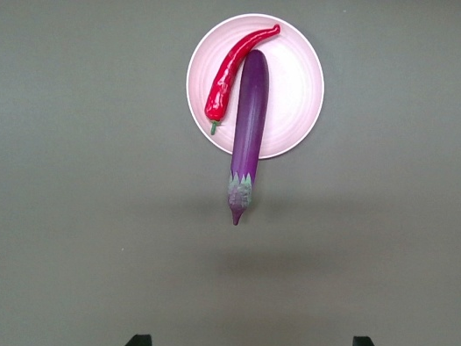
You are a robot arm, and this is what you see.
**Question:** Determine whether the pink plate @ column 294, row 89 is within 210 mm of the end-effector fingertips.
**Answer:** No.

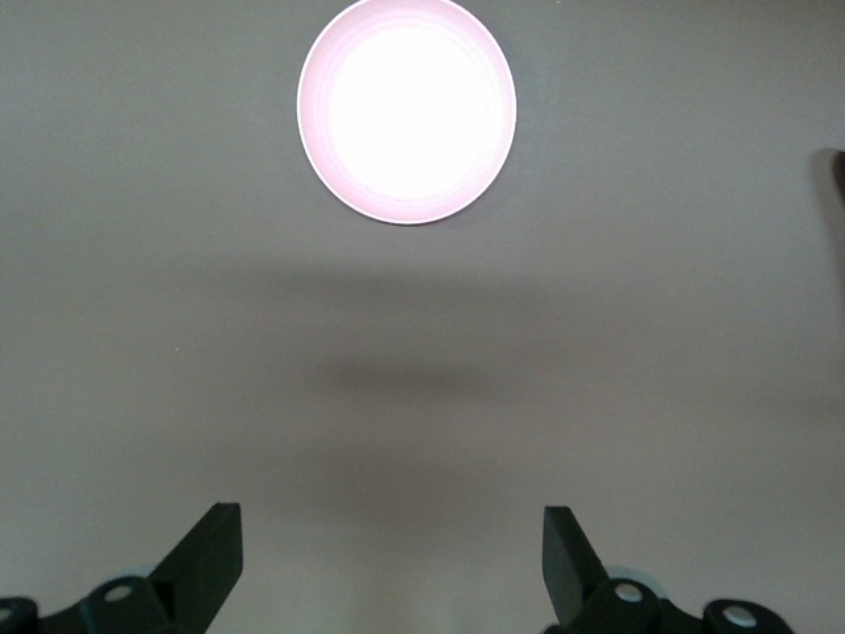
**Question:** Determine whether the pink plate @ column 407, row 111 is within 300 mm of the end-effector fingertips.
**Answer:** No.

